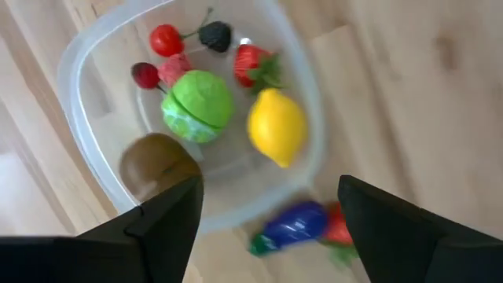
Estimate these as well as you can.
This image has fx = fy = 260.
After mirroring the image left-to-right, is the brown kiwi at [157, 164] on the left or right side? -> right
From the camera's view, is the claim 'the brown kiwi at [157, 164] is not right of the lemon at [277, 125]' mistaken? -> no
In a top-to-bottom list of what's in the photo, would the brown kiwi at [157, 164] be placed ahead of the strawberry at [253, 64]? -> no
